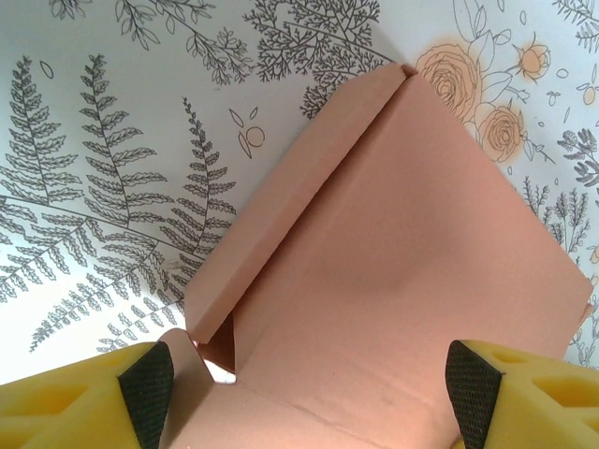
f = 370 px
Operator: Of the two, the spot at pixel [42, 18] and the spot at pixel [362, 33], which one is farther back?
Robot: spot at pixel [362, 33]
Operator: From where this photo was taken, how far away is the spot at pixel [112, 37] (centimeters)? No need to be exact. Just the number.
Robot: 12
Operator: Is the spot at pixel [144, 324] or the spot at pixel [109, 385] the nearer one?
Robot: spot at pixel [109, 385]
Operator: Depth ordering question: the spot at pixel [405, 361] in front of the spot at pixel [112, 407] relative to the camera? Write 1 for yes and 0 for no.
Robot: 0
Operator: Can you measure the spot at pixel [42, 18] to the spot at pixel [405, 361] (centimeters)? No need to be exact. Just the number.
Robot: 15
